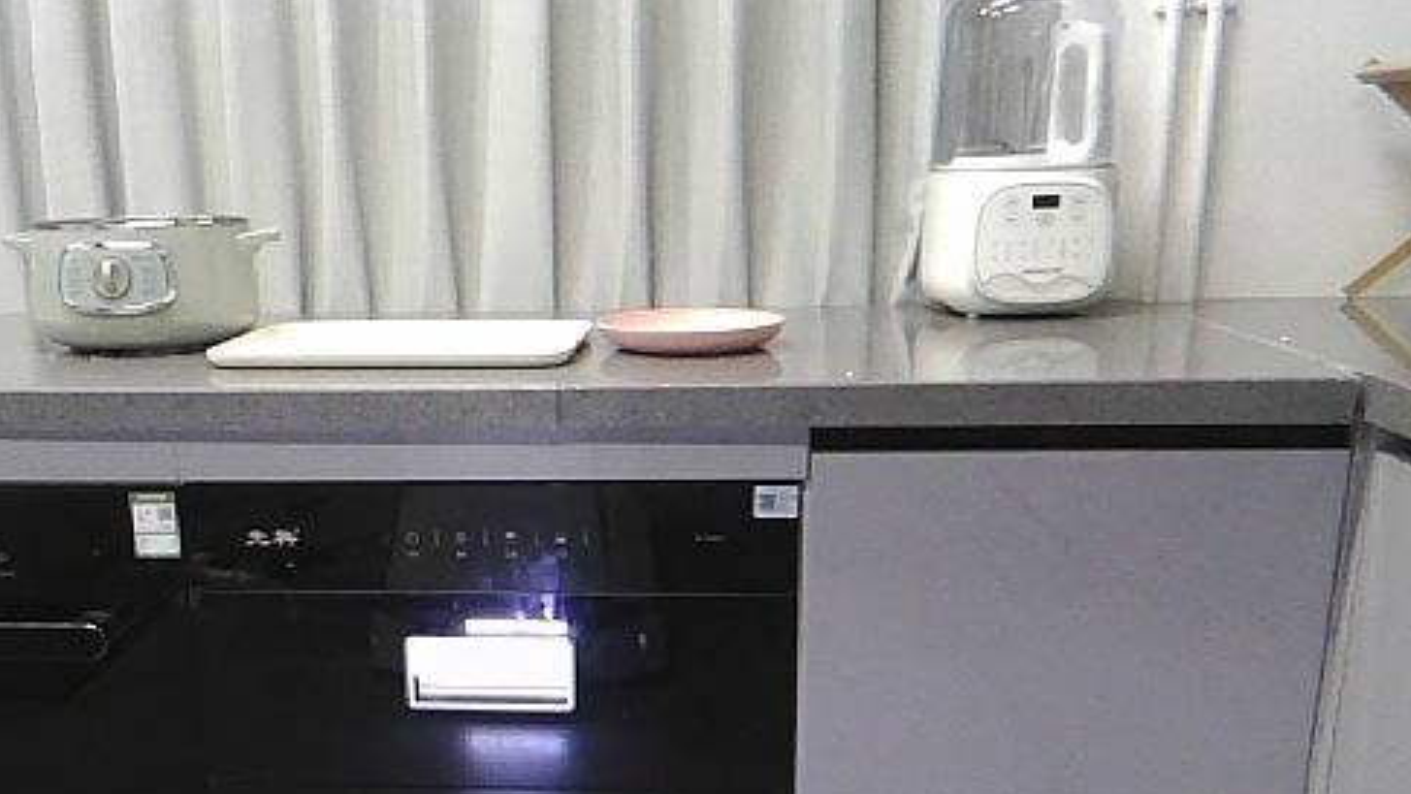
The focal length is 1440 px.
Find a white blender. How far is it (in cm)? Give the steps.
Pixel: (1022, 158)
Edges: (935, 145), (1113, 151)
Span in the image = sqrt((1113 - 935)^2 + (151 - 145)^2) = 178 px
Physical span ≈ 21.9 cm
Depth = focal length * physical span / span in the image = 1440 * 21.9 / 178 = 177.2 cm
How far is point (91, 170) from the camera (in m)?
1.940
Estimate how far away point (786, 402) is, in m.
1.286
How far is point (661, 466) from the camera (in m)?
1.330
